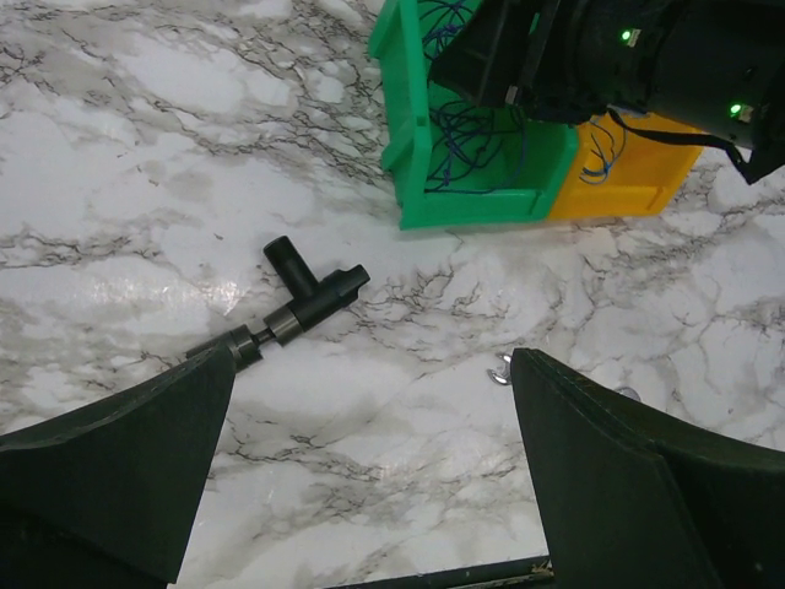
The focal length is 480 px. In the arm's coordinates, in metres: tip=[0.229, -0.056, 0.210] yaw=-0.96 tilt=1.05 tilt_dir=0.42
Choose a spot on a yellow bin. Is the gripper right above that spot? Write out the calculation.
Yellow bin: pixel (650, 171)
Where the gripper would land: (296, 364)
Error right in the picture ~ 0.277 m
Error up in the picture ~ 0.158 m
Picture right, in the arm's axes = (cos(yaw), sin(yaw)) = (cos(-0.96), sin(-0.96)) = (0.574, -0.819)
Picture up, in the arm's axes = (-sin(yaw), cos(yaw)) = (0.819, 0.574)
Move = error right * picture right + error up * picture up = 0.277 * (0.574, -0.819) + 0.158 * (0.819, 0.574) = (0.288, -0.136) m
Target = tip + move = (0.229, -0.056) + (0.288, -0.136) = (0.517, -0.192) m
Length of the move = sqrt(0.288**2 + (-0.136)**2) = 0.318 m
Lined up (within 0.02 m)? 0.318 >= 0.02, so no
